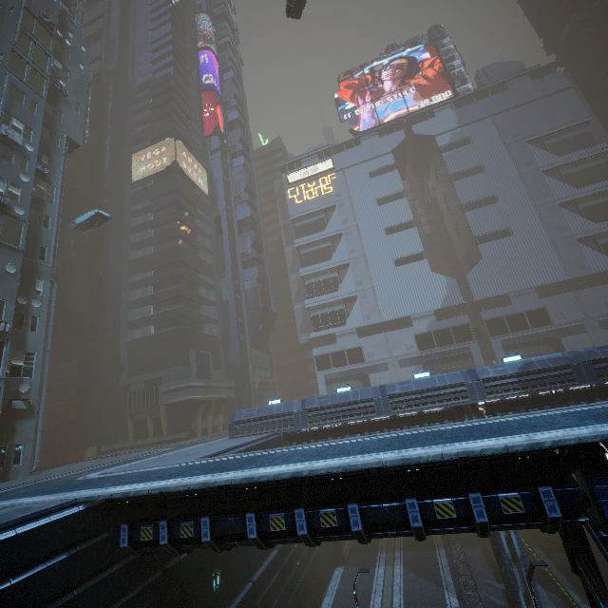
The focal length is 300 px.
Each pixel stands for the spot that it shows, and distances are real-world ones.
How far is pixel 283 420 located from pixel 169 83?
195 ft

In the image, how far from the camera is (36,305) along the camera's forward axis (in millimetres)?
23219

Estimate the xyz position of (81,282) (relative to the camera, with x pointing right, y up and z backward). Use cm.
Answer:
(-2890, 277, -3944)

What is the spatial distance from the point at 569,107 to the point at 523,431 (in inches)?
2533

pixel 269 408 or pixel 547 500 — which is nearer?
pixel 547 500

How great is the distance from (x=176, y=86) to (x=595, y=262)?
232ft

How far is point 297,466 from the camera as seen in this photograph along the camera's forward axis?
305 inches

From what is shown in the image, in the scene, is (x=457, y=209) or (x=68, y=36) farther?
(x=457, y=209)

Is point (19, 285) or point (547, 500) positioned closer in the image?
point (547, 500)

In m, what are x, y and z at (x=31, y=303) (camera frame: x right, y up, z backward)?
(-20.52, 0.04, -22.92)

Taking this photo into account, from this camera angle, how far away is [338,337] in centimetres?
4928

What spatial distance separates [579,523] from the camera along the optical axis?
20.4 feet

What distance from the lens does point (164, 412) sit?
116 ft

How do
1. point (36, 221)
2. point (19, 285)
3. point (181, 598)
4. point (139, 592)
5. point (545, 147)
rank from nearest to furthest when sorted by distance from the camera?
point (139, 592)
point (181, 598)
point (19, 285)
point (36, 221)
point (545, 147)

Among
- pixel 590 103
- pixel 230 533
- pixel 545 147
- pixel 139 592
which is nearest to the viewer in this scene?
pixel 230 533

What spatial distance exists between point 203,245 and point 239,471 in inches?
1760

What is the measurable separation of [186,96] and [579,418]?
231 feet

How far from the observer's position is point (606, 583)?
2075cm

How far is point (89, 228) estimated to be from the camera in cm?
3244

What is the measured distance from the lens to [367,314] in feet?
161

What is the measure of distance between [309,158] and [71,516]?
63.4 m

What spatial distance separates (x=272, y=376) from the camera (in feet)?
178

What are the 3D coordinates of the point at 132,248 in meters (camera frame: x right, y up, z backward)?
(-25.29, 8.20, -44.84)
